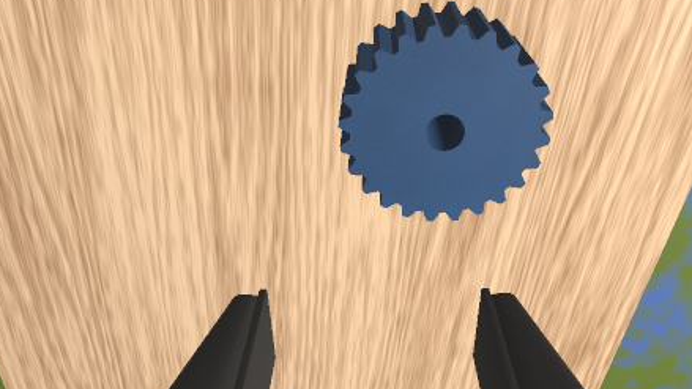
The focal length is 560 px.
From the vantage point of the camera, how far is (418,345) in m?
0.211

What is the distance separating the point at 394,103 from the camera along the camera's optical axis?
0.449ft

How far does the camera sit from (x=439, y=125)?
157 millimetres

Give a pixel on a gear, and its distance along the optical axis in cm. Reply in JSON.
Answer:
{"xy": [432, 88], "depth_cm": 13.5}

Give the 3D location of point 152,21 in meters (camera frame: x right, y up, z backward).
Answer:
(-0.051, 0.046, -0.153)

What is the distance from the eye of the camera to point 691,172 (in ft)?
0.554

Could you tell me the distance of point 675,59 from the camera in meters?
0.151

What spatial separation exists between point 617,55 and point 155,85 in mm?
128

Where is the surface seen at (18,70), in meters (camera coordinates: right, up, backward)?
(-0.091, 0.035, -0.162)

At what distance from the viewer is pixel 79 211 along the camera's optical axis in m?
0.186

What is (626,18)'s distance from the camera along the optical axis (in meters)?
0.147

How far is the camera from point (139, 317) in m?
0.209

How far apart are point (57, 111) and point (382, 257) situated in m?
0.108

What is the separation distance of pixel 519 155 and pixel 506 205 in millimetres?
38
